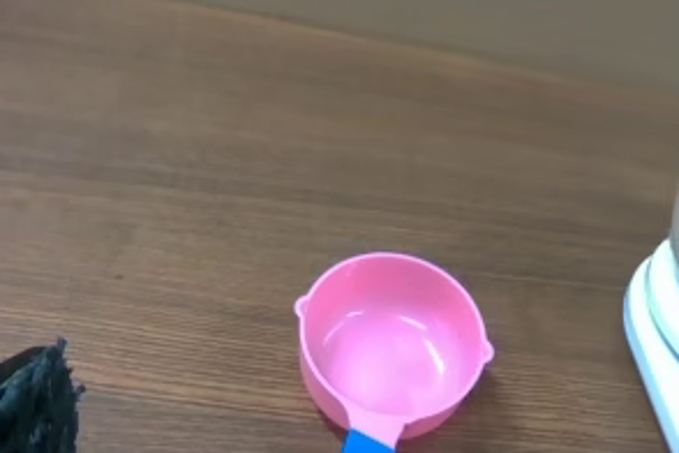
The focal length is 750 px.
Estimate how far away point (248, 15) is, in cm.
60.0
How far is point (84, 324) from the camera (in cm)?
30.4
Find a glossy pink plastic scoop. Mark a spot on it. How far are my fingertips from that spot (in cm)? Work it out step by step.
Where the fingertips would meet: pixel (432, 392), depth ≈ 9.5 cm
Glossy pink plastic scoop: pixel (396, 345), depth ≈ 32.0 cm
Forward = object depth − fingertip depth = 32.0 − 9.5 = 22.5 cm
Right of the fingertips ≈ -1.8 cm
Down from the fingertips ≈ 6.0 cm
Straight-line distance = √(forward² + right² + down²) = √(22.5² + (-1.8)² + 6.0²) = 23.4 cm
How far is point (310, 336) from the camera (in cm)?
29.0
